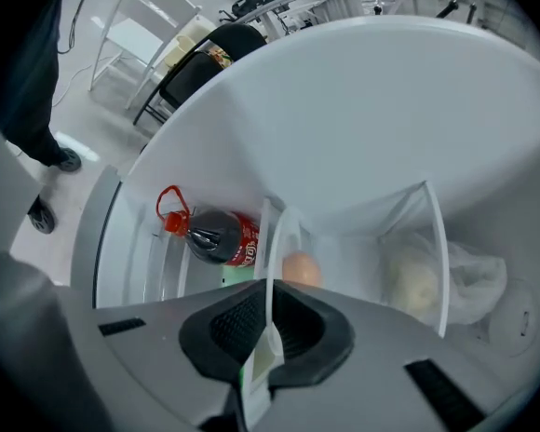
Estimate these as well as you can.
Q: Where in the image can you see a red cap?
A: [175, 223]
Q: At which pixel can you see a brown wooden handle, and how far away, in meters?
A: Not visible.
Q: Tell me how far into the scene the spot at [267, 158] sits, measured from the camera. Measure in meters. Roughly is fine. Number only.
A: 0.12
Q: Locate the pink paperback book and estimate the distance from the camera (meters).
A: Pink paperback book not visible.
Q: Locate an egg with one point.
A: [301, 268]
